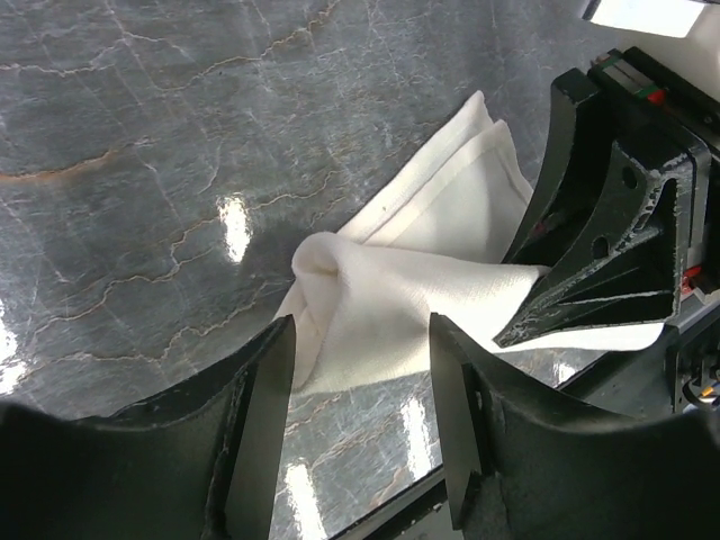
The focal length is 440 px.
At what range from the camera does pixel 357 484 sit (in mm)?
213

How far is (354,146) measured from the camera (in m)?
0.187

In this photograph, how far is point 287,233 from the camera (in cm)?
17.5

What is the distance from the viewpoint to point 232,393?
3.33 inches

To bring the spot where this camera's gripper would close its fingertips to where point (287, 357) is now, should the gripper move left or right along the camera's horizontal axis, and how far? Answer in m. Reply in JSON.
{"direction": "left", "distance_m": 0.022}

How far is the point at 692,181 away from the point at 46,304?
200 mm

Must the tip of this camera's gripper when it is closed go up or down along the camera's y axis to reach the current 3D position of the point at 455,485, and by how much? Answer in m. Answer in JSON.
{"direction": "down", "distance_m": 0.032}

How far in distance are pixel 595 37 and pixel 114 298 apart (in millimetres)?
304

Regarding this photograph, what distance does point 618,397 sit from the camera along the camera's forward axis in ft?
1.163

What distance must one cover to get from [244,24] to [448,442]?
0.499 feet

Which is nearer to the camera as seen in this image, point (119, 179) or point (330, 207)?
point (119, 179)

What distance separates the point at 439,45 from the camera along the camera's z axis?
205mm

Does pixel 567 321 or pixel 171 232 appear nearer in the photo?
pixel 171 232

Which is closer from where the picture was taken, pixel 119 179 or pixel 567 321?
pixel 119 179

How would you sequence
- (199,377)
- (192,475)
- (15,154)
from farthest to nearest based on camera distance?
(15,154), (199,377), (192,475)

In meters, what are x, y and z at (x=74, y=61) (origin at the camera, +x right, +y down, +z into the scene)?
(-0.087, -0.062, 0.129)

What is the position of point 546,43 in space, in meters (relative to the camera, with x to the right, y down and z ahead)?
(0.102, -0.129, 0.248)

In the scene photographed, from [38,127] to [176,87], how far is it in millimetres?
42

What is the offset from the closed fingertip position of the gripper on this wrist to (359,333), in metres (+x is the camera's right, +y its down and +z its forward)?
(-0.001, 0.005, 0.017)

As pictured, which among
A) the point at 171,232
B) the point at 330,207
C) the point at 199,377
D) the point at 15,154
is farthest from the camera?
the point at 330,207

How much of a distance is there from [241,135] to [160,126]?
0.089 ft

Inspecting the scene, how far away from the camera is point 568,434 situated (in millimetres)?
45

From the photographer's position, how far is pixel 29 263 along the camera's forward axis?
130 mm

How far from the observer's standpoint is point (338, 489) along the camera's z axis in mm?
207

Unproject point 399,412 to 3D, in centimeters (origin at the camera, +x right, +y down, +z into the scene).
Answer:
(1.7, 7.1, 22.2)

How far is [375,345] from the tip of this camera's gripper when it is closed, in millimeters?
25

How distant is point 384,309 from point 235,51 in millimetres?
108
